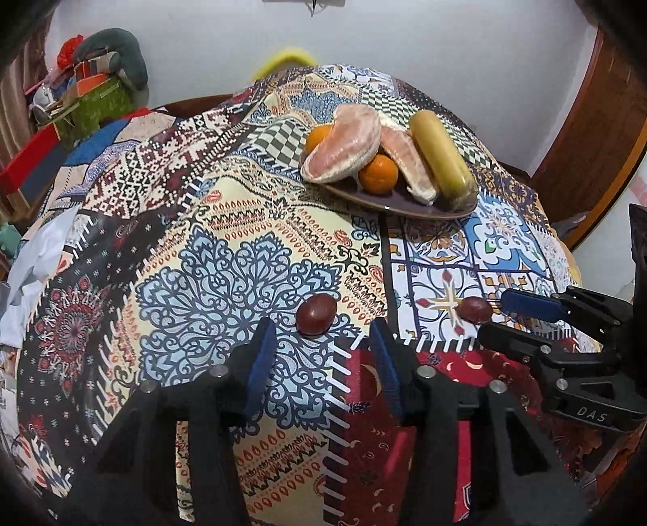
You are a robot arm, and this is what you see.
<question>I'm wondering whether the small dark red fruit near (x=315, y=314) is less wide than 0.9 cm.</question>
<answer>No</answer>
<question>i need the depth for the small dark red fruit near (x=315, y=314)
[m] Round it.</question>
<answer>Around 0.13 m</answer>
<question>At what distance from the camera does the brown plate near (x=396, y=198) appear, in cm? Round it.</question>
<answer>Around 22 cm</answer>
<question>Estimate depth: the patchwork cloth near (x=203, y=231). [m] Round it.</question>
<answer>Around 0.15 m</answer>
